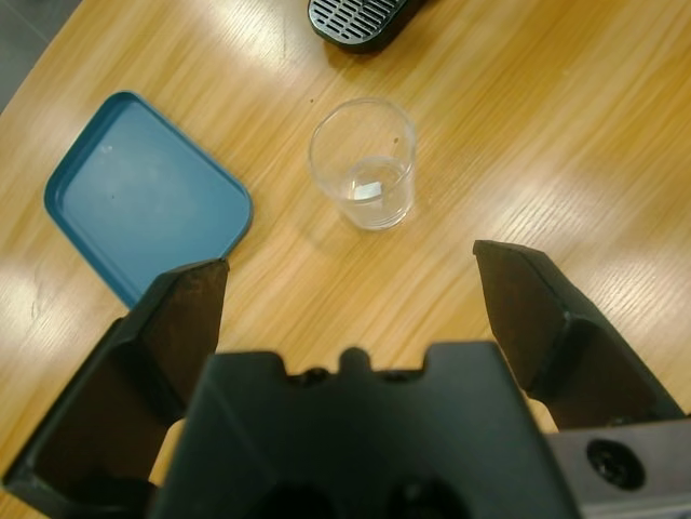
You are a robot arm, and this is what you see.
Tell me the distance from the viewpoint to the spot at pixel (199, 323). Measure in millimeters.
98
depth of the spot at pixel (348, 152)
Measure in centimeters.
30.2
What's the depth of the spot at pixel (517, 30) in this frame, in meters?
0.278
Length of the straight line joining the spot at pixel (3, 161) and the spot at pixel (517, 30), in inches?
24.3
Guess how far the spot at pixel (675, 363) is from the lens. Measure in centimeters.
23.2
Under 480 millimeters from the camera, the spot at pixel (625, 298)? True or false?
True
